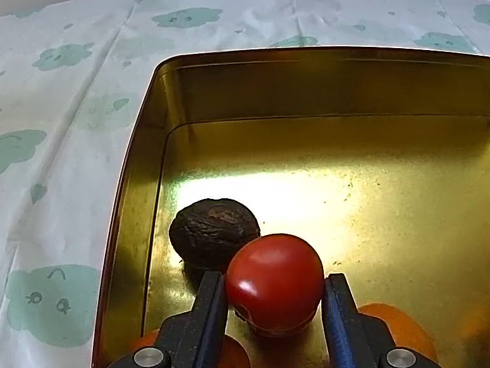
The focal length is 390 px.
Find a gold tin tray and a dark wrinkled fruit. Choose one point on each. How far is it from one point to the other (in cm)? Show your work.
Gold tin tray: at (333, 145), depth ≈ 22.5 cm
Dark wrinkled fruit: at (214, 230), depth ≈ 14.9 cm
Difference in the image plane ≈ 7.0 cm
Depth difference = 22.5 - 14.9 = 7.6 cm
Total distance = √(difference in the image plane² + depth difference²) = √(7.0² + 7.6²) = 10.3 cm
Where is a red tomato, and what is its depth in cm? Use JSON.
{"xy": [274, 282], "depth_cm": 10.8}
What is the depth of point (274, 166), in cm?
21.4
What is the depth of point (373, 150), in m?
0.223
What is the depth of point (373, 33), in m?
0.328
